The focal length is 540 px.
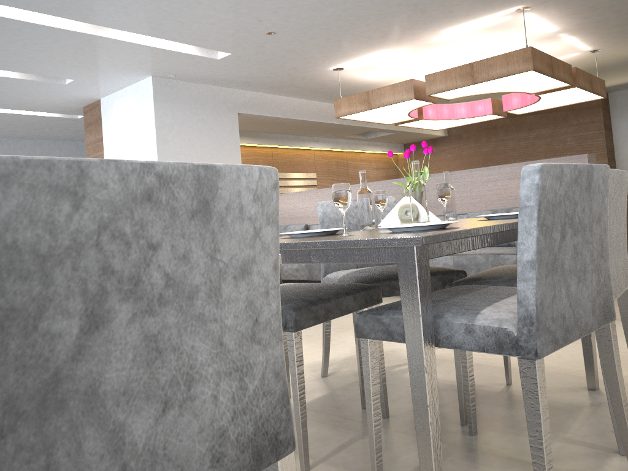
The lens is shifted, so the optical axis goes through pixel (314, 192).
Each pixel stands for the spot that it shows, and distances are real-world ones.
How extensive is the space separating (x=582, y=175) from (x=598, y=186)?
98 mm

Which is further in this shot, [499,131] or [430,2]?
[499,131]

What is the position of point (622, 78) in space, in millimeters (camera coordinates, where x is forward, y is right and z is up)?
(8587, 4890, 1815)

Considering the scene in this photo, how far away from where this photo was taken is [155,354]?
0.56 m

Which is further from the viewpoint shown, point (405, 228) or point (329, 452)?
point (329, 452)

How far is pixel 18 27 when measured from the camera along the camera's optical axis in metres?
4.59

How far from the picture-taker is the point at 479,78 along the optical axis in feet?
17.7

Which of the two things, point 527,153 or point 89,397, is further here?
point 527,153

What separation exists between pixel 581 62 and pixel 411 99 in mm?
3041

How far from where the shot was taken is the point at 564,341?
3.67ft

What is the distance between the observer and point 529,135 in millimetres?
10224

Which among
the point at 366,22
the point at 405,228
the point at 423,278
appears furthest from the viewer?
the point at 366,22

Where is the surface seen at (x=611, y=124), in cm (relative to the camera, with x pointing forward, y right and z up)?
(970, 532, 122)

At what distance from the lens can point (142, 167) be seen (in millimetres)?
538

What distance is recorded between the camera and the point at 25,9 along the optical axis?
13.9 ft

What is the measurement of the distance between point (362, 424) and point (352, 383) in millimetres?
440

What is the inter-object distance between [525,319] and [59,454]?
0.86 m

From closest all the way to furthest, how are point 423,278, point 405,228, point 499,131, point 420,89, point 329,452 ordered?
1. point 423,278
2. point 405,228
3. point 329,452
4. point 420,89
5. point 499,131

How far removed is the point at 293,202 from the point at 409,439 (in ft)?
15.4

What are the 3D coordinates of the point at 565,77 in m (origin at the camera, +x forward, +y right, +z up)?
(5.69, 2.64, 1.21)

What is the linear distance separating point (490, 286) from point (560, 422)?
1.79 ft

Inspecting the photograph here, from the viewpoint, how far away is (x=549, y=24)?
5660 mm

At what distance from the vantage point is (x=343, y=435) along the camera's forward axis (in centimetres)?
171
